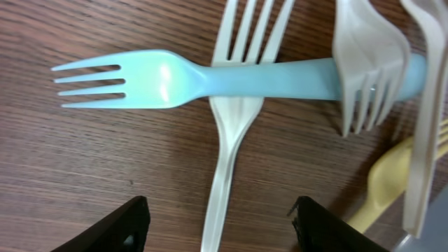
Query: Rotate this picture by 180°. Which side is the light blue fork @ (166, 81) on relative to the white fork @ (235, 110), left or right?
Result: right
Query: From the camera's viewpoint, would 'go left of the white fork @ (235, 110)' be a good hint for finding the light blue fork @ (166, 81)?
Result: yes
